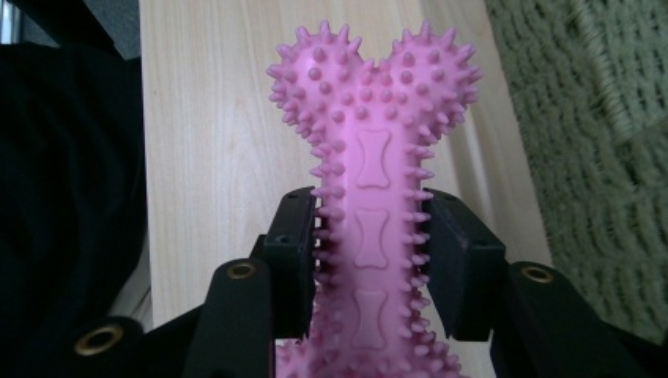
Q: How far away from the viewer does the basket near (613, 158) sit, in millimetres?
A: 143 mm
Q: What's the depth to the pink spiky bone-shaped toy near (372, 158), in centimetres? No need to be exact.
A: 8 cm
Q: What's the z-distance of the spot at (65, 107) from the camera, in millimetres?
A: 302 mm
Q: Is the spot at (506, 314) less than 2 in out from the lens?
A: no
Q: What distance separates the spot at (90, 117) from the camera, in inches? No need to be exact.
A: 12 in
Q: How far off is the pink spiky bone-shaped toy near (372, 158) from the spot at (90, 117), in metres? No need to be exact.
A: 0.33 m
